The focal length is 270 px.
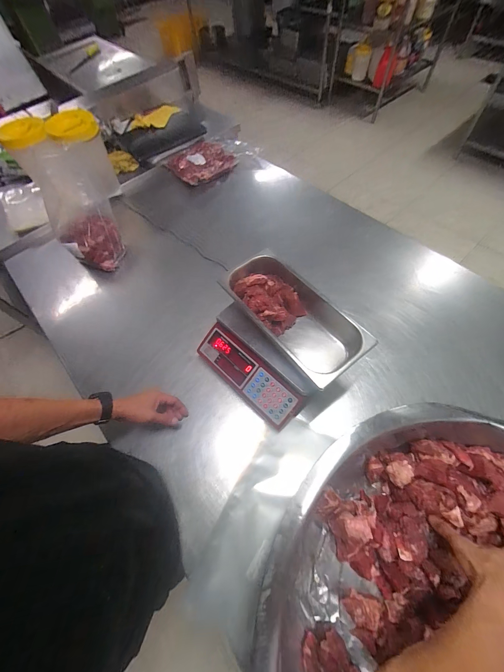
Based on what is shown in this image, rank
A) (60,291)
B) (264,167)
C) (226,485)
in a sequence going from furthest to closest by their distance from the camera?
(264,167), (60,291), (226,485)

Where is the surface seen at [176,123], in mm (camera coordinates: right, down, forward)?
(-337, -951, 1200)

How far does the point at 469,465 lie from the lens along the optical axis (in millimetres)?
495

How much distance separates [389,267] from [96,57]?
2.320m

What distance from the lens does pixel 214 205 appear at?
1.078 meters

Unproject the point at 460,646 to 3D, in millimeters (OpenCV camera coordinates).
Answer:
(207, 308, 265)

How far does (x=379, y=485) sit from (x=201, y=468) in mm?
385

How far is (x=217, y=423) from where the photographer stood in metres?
0.667

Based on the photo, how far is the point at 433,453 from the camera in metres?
0.507

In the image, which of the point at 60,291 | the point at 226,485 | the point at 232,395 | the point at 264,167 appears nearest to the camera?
the point at 226,485

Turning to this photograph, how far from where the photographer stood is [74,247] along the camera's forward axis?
0.847m

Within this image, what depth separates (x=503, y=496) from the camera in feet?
1.516

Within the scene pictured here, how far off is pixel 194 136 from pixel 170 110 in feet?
0.746

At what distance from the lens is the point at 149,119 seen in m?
1.129

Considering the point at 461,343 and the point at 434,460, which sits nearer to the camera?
the point at 434,460

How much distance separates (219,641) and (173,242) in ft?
3.434

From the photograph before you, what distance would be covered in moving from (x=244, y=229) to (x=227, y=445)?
0.785 meters

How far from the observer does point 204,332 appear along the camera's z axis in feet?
2.609

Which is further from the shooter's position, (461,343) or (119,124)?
(119,124)

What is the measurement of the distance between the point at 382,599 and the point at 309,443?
0.917 feet

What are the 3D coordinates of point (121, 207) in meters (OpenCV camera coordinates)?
(-0.512, -0.504, 1.054)

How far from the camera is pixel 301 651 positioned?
432 millimetres

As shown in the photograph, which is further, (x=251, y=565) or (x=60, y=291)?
(x=60, y=291)
